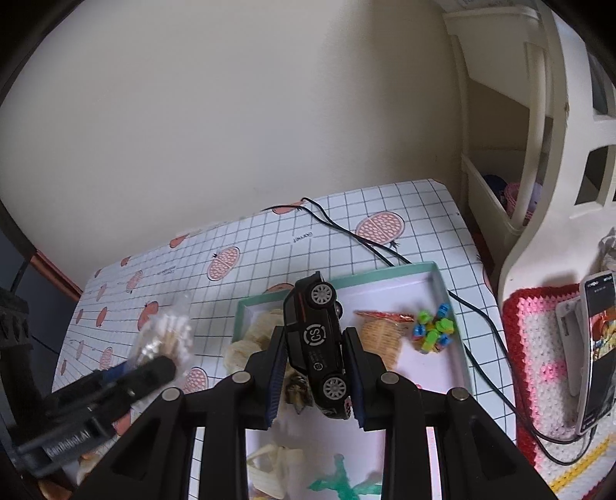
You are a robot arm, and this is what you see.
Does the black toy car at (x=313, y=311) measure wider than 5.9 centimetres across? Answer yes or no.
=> No
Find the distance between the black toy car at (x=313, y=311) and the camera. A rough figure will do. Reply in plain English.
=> Around 10 centimetres.
